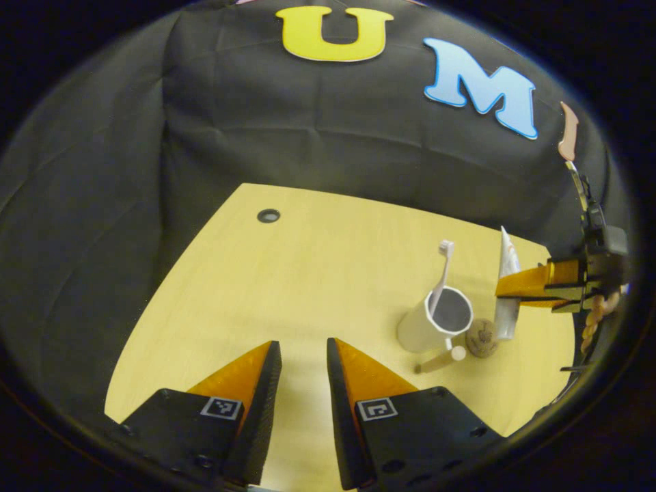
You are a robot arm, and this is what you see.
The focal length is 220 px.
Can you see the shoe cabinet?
No.
At which pixel can you see the wooden desktop, and how far away, in mm? If something is missing from the image, reply "none".
287,273, 384 millimeters
Checking: how far is the point at 362,301 from my camera right now in mm? Answer in a sentence.
It's roughly 360 millimeters from the lens.
Depth-wise, the point at 337,346 or the white toothbrush: which comes first? Answer in a sentence. If something is missing from the image, reply "none".
It looks like the point at 337,346 is nearer.
is the point at 134,175 nearer to camera compared to the point at 384,339
No.
